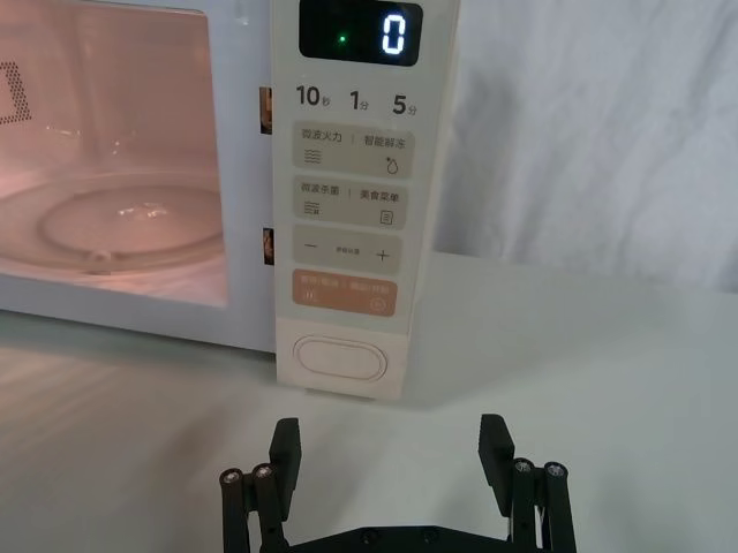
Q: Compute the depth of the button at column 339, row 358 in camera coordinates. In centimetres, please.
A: About 27.8 centimetres.
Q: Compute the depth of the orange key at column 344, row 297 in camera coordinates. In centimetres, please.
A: About 25.6 centimetres.
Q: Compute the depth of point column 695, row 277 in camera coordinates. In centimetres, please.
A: About 57.8 centimetres.
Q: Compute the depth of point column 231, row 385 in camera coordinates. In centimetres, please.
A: About 30.6 centimetres.
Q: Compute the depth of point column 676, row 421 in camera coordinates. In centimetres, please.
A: About 31.6 centimetres.
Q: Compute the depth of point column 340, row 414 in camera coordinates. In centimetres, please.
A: About 29.4 centimetres.
